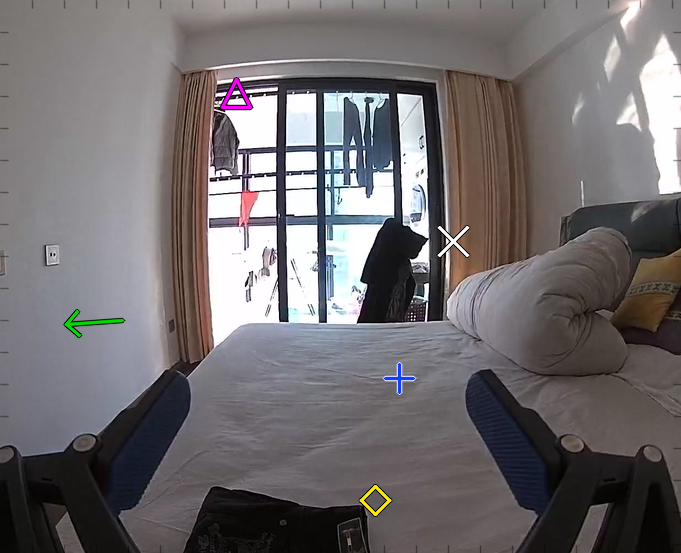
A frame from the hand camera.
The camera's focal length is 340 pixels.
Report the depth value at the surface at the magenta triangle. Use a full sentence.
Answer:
The camera sees the surface at the magenta triangle at a depth of 108.8 in.
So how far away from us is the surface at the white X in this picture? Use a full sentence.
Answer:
The distance between the lens and the surface at the white X is 111.1 in.
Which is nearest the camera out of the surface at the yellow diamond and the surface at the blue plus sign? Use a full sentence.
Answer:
The surface at the yellow diamond and the surface at the blue plus sign differ in depth, and the closer of them is the surface at the yellow diamond.
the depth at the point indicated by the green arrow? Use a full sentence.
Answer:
From the viewpoint of this photo, the point indicated by the green arrow is 44.3 in away.
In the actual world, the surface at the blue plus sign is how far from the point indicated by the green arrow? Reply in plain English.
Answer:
Straight-line distance, the surface at the blue plus sign to the point indicated by the green arrow: 55.4 in.
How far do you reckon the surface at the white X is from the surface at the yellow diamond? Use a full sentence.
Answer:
Going straight from the surface at the white X to the surface at the yellow diamond covers 101.5 in.
